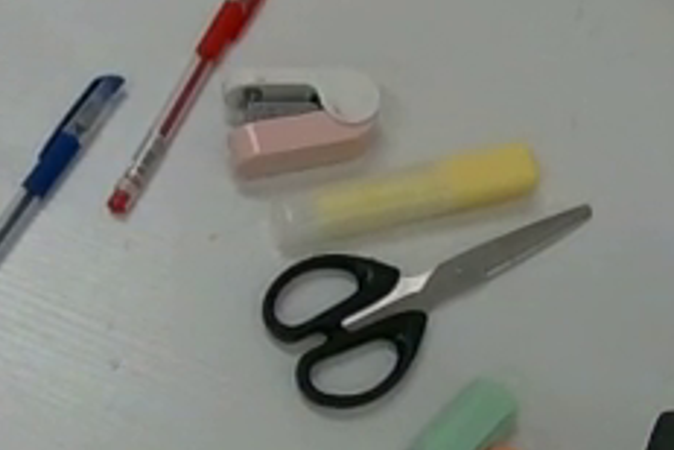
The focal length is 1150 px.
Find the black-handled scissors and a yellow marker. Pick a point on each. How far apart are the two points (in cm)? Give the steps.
Black-handled scissors: at (386, 314), depth ~ 47.2 cm
Yellow marker: at (503, 173), depth ~ 49.1 cm
Gap in the image plane ~ 7.8 cm
Depth gap = 49.1 - 47.2 = 1.9 cm
Straight-line distance = sqrt(gap in the image plane**2 + depth gap**2) = sqrt(7.8**2 + 1.9**2) = 8.0 cm
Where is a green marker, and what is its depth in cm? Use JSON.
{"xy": [482, 416], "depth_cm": 45.1}
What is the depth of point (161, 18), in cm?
51.4
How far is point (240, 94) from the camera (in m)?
0.49
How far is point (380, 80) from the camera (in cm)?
51.8
